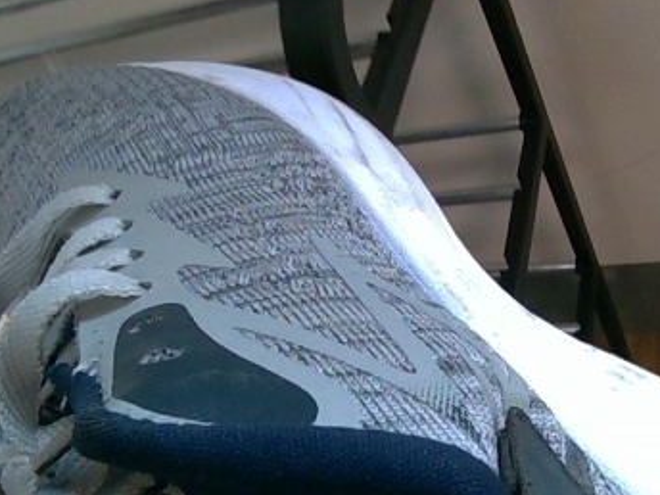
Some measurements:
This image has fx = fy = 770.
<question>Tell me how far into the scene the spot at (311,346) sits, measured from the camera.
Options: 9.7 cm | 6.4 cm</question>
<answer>9.7 cm</answer>
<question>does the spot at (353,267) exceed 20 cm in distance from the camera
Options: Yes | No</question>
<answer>No</answer>
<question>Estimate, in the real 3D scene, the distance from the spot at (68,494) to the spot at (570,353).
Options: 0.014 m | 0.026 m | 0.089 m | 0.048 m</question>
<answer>0.089 m</answer>
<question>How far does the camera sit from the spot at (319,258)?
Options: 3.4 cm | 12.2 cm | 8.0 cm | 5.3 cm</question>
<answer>12.2 cm</answer>
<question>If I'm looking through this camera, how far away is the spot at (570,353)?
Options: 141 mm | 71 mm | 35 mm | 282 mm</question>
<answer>141 mm</answer>
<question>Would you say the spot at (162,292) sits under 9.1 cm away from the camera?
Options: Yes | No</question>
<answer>No</answer>
